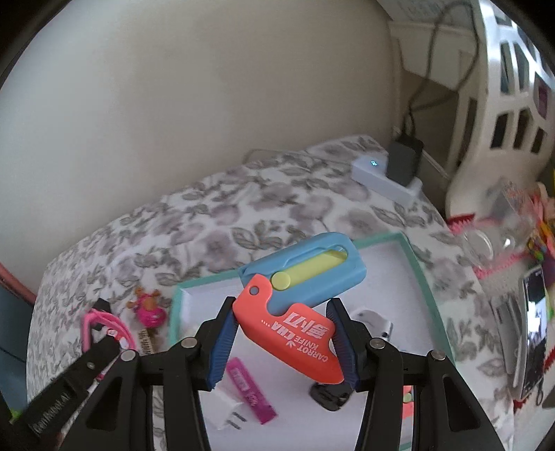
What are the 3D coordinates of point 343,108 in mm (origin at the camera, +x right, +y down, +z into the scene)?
(146, -267, 418)

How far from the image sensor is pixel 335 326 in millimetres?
96

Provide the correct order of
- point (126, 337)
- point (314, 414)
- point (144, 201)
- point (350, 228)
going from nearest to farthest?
point (126, 337), point (314, 414), point (350, 228), point (144, 201)

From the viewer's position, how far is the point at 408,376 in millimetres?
55

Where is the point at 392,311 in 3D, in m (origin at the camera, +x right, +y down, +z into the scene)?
(0.127, 0.093, 0.199)

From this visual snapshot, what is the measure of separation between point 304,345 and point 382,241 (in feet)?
0.623

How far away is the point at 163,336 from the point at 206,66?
47.3 cm

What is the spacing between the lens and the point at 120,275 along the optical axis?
1.098 ft

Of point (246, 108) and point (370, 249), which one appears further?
point (246, 108)

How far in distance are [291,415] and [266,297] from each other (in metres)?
0.159

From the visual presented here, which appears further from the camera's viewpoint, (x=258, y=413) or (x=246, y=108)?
(x=246, y=108)

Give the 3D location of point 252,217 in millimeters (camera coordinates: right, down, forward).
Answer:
(-39, -12, 342)

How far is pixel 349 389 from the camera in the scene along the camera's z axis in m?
0.140

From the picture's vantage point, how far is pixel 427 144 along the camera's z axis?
1.141 feet

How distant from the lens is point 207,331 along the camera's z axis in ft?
0.270

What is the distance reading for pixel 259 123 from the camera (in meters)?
0.425

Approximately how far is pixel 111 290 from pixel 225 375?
29.9 cm

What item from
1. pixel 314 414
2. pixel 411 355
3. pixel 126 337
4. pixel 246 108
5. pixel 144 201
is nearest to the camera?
pixel 411 355

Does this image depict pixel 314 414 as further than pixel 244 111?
No

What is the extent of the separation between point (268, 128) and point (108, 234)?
486 mm

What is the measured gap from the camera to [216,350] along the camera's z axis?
0.073 m

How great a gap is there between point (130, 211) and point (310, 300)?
1.809 feet

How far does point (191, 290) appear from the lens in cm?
26.5
